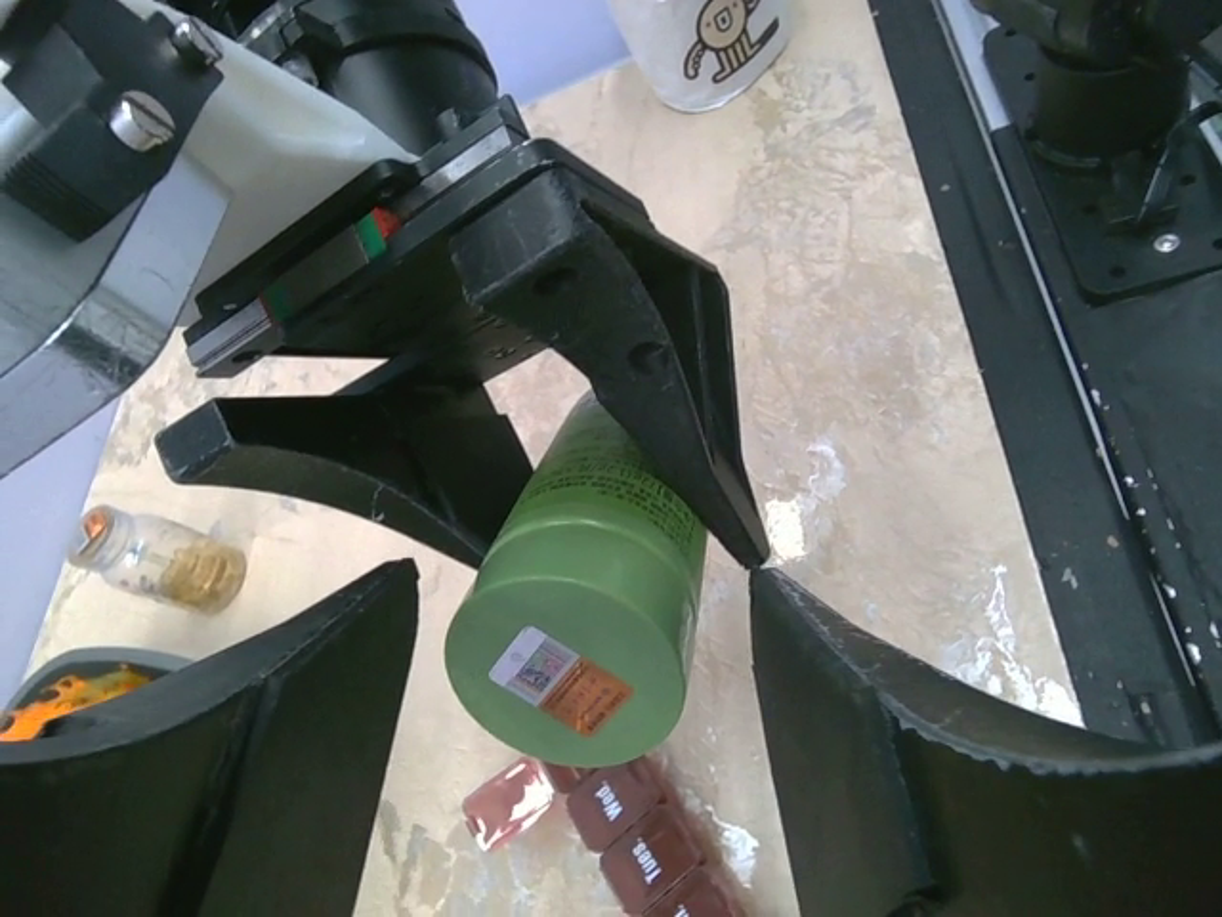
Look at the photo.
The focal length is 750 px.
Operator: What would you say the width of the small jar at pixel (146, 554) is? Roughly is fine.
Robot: About 47 mm
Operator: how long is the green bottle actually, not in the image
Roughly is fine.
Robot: About 65 mm
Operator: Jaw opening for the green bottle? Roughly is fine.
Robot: About 46 mm
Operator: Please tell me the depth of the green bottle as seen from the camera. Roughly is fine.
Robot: About 143 mm
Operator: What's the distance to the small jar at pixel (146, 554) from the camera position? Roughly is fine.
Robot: About 458 mm
